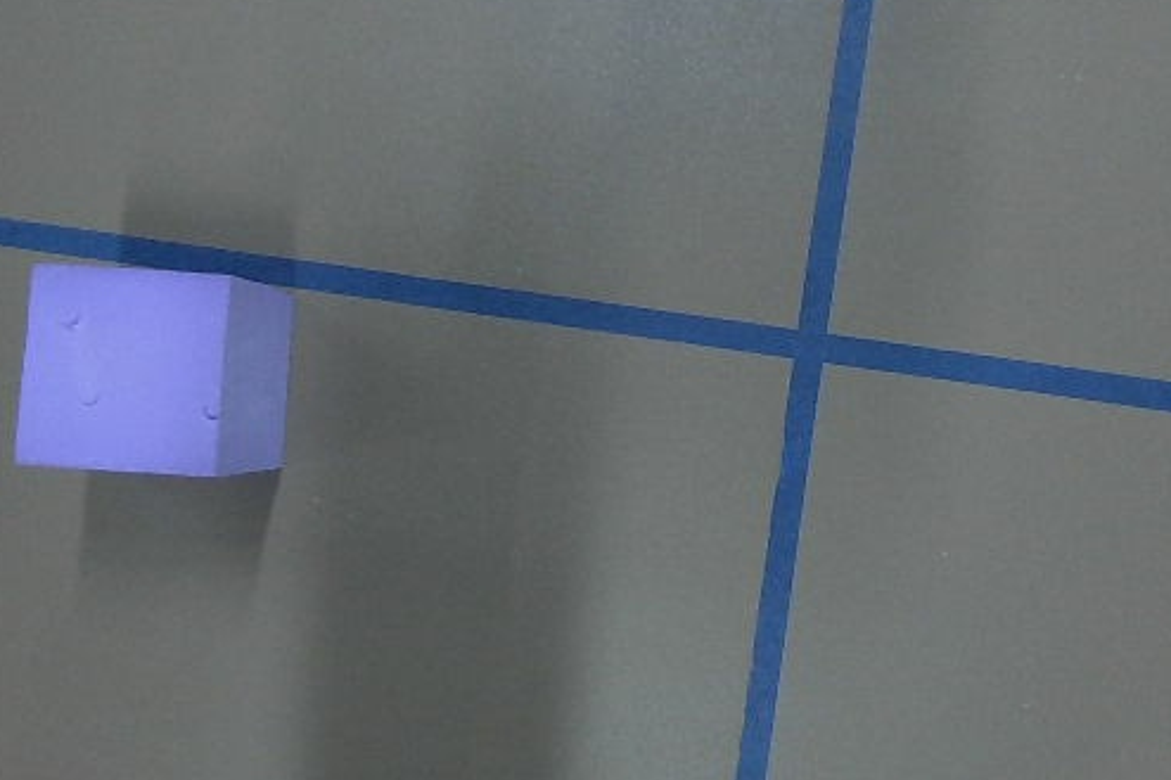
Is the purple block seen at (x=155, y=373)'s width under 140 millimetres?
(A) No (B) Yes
(B) Yes

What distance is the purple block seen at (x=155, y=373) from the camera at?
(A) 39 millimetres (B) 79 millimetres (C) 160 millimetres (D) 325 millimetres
(D) 325 millimetres

